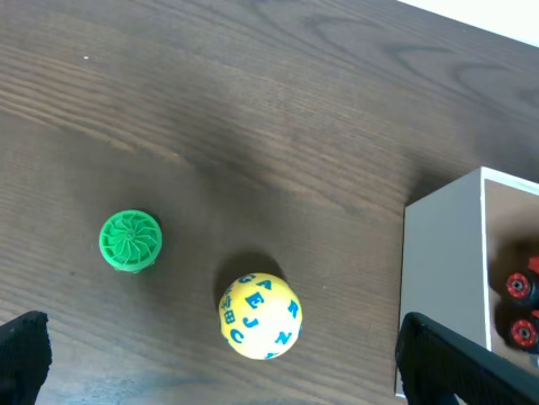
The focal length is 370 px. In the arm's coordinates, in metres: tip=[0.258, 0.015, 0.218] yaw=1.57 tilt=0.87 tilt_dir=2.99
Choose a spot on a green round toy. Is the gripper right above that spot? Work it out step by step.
Green round toy: at (129, 241)
Going straight down, the gripper lands at: (166, 347)
Error right in the image ≈ -0.037 m
Error up in the image ≈ 0.082 m
Image right, in the arm's axes = (cos(yaw), sin(yaw)) = (cos(1.57), sin(1.57)) = (0.001, 1.000)
Image up, in the arm's axes = (-sin(yaw), cos(yaw)) = (-1.000, 0.001)
Move = error right · image right + error up · image up = -0.037 · (0.001, 1.000) + 0.082 · (-1.000, 0.001) = (-0.082, -0.037) m
Target = tip + move = (0.258, 0.015) + (-0.082, -0.037) = (0.176, -0.022) m
Distance to move = √((-0.082)² + (-0.037)²) = 0.090 m
Lined up (within 0.02 m)? 0.090 ≥ 0.02, so no
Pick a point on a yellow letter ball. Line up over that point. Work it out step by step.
Yellow letter ball: at (262, 315)
Going straight down, the gripper lands at: (166, 347)
Error right in the image ≈ 0.064 m
Error up in the image ≈ 0.022 m
Image right, in the arm's axes = (cos(yaw), sin(yaw)) = (cos(1.57), sin(1.57)) = (0.001, 1.000)
Image up, in the arm's axes = (-sin(yaw), cos(yaw)) = (-1.000, 0.001)
Move = error right · image right + error up · image up = 0.064 · (0.001, 1.000) + 0.022 · (-1.000, 0.001) = (-0.022, 0.064) m
Target = tip + move = (0.258, 0.015) + (-0.022, 0.064) = (0.236, 0.079) m
Distance to move = √((-0.022)² + 0.064²) = 0.068 m
Lined up before the move (within 0.02 m)? 0.068 ≥ 0.02, so no
